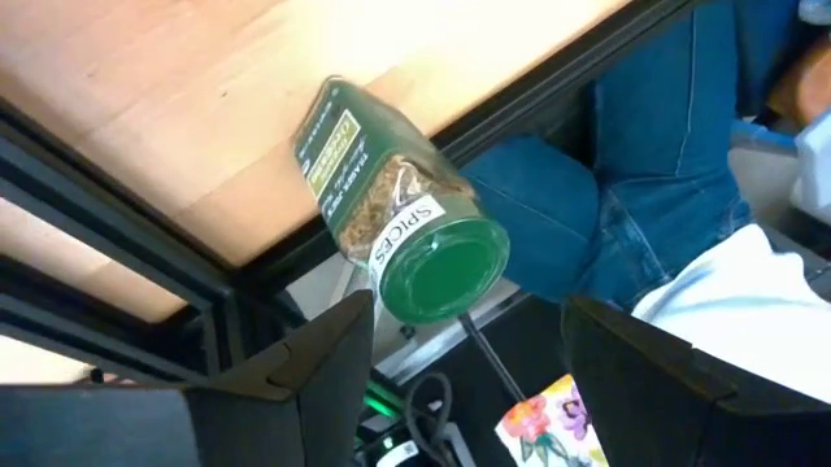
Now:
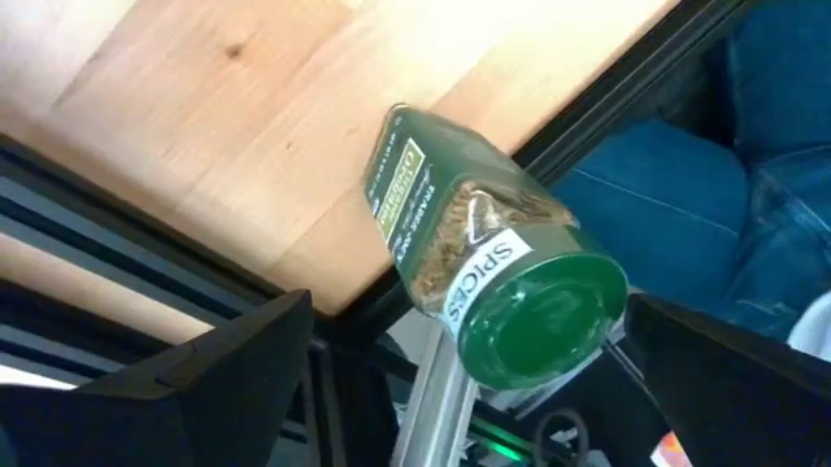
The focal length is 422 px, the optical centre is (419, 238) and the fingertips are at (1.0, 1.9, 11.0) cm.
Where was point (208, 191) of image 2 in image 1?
[130, 124]
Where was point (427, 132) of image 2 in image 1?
[362, 107]
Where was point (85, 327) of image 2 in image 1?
out of view
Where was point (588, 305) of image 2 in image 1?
[481, 259]
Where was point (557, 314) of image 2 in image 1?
[459, 264]
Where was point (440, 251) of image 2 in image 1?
[369, 209]
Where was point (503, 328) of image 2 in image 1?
[418, 271]
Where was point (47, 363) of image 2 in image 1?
out of view
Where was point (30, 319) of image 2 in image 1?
out of view
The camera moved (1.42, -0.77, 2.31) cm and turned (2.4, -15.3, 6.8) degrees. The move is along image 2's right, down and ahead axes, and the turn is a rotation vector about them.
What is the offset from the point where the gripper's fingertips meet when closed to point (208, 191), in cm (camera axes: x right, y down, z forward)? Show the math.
Match in image 1: (130, 124)
Lens distortion: small
With the camera's turn undone = (130, 124) rotated by (-2.4, 15.3, -6.8) degrees = (266, 180)
Parallax in x = 266 - 208 = 58 px
Pixels from centre = 266 - 419 = -153 px
Depth = (focal length * move right - pixels from centre * move ahead) / parallax = (422 * 1.42 - (-153) * 2.31) / 58 = (599.24 - (-353.43)) / 58 = 952.67 / 58 = 16.4 cm
Right of the camera = (x - centre x) * depth / focal length = (208 - 419) * 16.4 / 422 = -8.2 cm
Down from the camera = (y - centre y) * depth / focal length = (191 - 238) * 16.4 / 422 = -1.8 cm
From the fingertips = (right, down, depth) - fingertips = (-8.2, -1.8, 16.4) - (1.0, 1.9, 11.0) = (-9.2, -3.7, 5.4) cm
Is that point where the fingertips would close? no
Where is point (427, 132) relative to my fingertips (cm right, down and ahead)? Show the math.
Match in image 1: (362, 107)
Lens distortion: small
With the camera's turn undone = (362, 107) rotated by (-2.4, 15.3, -6.8) degrees = (461, 128)
Parallax in x = 461 - 427 = 34 px
Pixels from centre = 461 - 419 = 42 px
Depth = (focal length * move right - pixels from centre * move ahead) / parallax = (422 * 1.42 - 42 * 2.31) / 34 = (599.24 - 97.02) / 34 = 502.22 / 34 = 14.8 cm
Right of the camera = (x - centre x) * depth / focal length = (427 - 419) * 14.8 / 422 = 0.3 cm
Down from the camera = (y - centre y) * depth / focal length = (132 - 238) * 14.8 / 422 = -3.7 cm
From the fingertips = (right, down, depth) - fingertips = (0.3, -3.7, 14.8) - (1.0, 1.9, 11.0) = (-0.7, -5.6, 3.8) cm
Is that point where the fingertips would close? no
